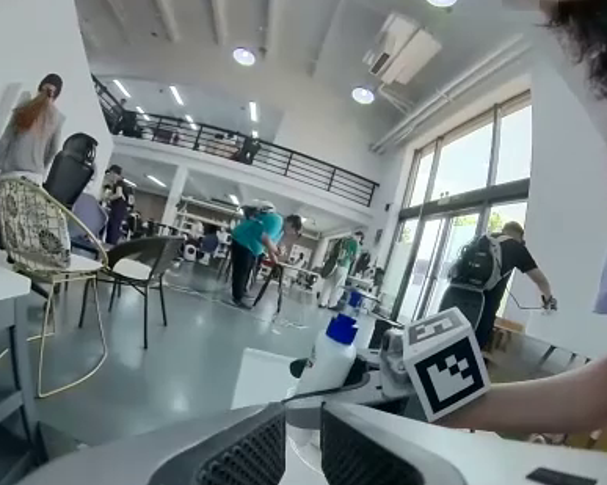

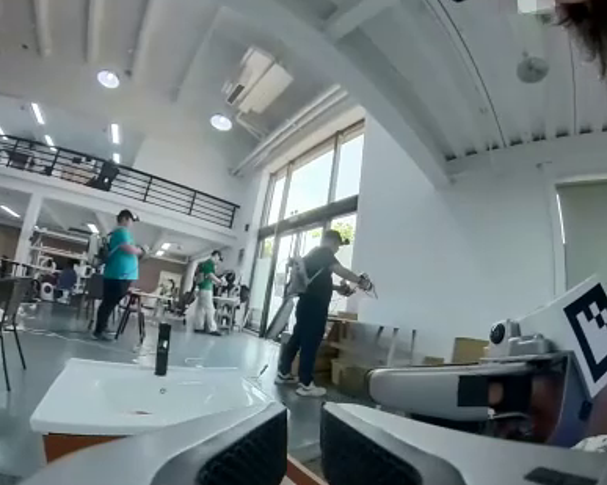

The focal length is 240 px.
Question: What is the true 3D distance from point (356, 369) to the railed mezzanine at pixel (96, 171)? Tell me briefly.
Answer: I'd say 7.19 metres.

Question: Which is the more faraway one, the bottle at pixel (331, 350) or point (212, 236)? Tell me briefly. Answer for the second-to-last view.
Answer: Point (212, 236), it's more distant.

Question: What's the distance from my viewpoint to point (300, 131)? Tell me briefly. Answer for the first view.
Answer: 6.36 metres, roughly.

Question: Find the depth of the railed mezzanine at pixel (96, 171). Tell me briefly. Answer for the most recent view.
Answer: Looks like 4.98 metres.

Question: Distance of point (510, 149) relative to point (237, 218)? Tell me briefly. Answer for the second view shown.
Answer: Just about 6.21 metres.

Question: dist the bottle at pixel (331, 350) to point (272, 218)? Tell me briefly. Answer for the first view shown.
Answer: Around 2.66 metres, point to point.

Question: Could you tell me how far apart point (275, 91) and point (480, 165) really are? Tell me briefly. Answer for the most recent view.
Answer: Roughly 4.25 metres.

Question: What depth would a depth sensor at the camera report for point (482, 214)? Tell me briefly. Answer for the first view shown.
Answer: Looks like 3.20 metres.

